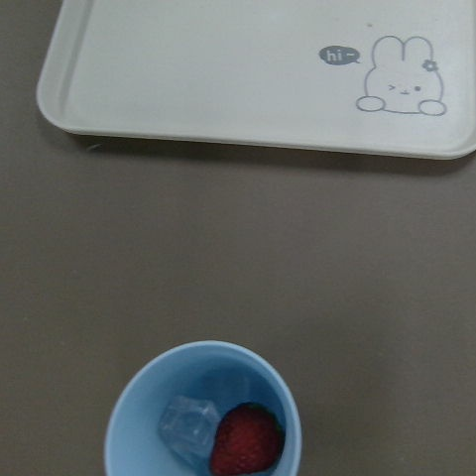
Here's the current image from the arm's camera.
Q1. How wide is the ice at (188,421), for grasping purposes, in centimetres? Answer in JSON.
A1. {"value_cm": 2.8}

